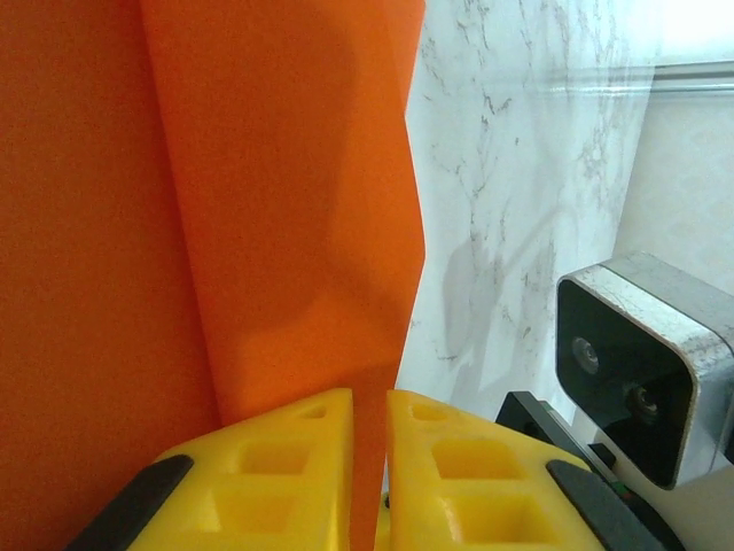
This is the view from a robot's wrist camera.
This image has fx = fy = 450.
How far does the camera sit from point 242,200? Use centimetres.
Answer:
6.9
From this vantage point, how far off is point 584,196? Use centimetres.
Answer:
34.8
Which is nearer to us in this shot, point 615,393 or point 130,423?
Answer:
point 130,423
